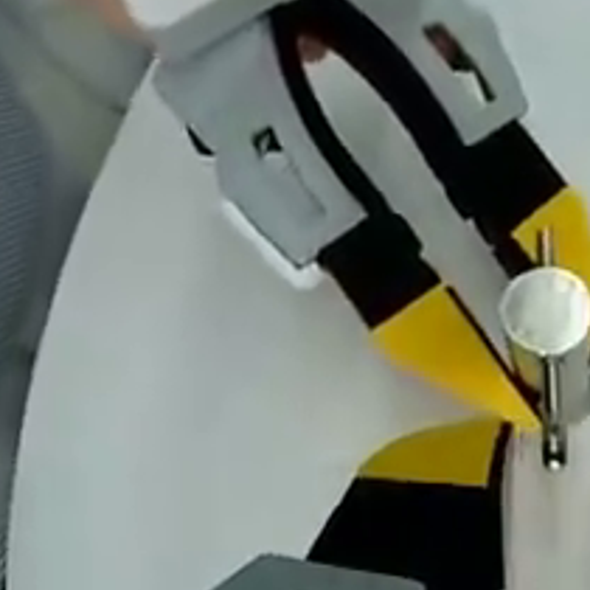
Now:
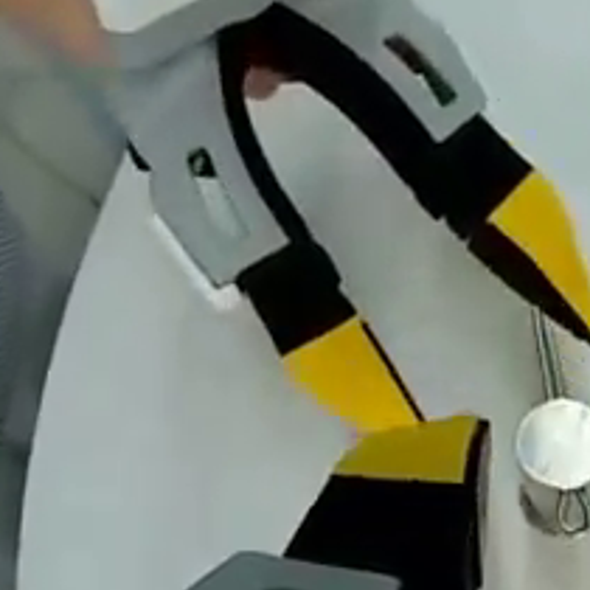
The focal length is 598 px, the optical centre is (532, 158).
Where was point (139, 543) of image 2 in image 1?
[134, 430]
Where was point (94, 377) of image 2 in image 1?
[107, 270]
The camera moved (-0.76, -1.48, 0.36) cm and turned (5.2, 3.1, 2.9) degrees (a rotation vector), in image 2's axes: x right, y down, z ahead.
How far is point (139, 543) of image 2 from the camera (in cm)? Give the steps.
Match in image 1: (134, 430)
Lens distortion: too large to triangulate
Depth by eye ≈ 13.4 cm
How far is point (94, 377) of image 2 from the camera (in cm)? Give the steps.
Match in image 1: (107, 270)
Lens distortion: too large to triangulate
Depth by eye ≈ 17.6 cm
